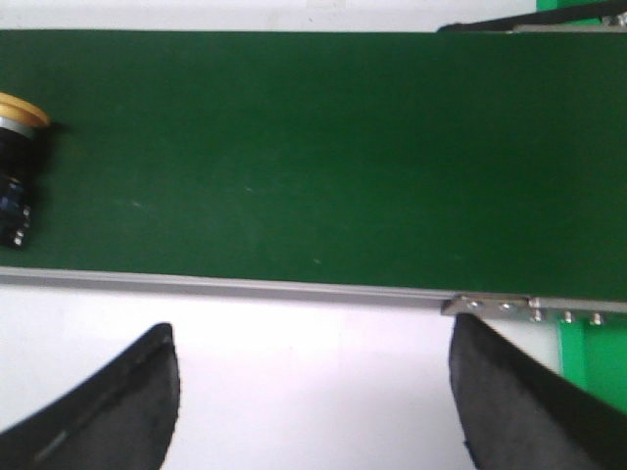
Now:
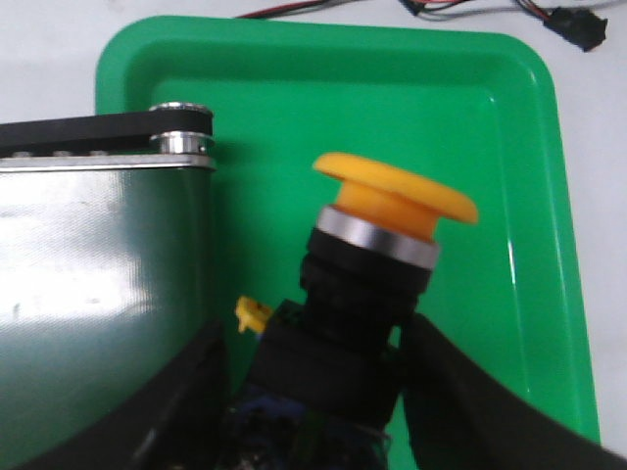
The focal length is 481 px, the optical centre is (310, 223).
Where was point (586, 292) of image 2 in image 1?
out of view
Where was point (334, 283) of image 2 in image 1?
moved
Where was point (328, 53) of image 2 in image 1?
out of view
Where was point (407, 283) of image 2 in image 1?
moved
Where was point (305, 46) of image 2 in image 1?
out of view
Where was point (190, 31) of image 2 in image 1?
out of view
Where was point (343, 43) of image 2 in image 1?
out of view
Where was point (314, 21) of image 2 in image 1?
out of view
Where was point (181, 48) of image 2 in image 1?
out of view
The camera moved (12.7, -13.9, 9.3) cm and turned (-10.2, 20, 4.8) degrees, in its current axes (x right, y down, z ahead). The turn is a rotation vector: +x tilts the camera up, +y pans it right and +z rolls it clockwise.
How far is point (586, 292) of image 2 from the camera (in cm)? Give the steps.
In image 1: out of view, so can't triangulate
Estimated depth ~ 31.5 cm
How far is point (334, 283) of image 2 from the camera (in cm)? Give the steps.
In image 1: it moved, so can't triangulate
Estimated depth ~ 10.2 cm
